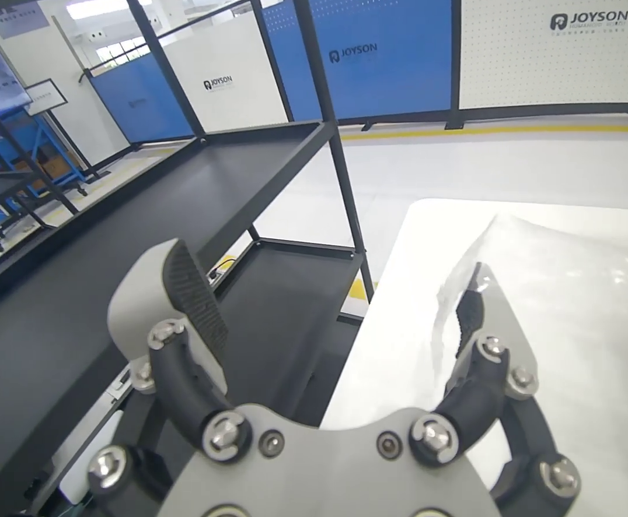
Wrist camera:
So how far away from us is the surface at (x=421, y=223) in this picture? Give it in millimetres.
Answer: 402 mm
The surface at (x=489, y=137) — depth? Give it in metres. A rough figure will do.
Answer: 1.78 m
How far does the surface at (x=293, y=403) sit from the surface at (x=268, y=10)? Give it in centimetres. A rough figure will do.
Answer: 265 cm
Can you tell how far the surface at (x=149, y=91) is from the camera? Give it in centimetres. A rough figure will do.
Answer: 305 cm
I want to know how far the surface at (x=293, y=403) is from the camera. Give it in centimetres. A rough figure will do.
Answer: 53 cm
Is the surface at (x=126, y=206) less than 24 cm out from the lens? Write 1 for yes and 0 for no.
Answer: 0
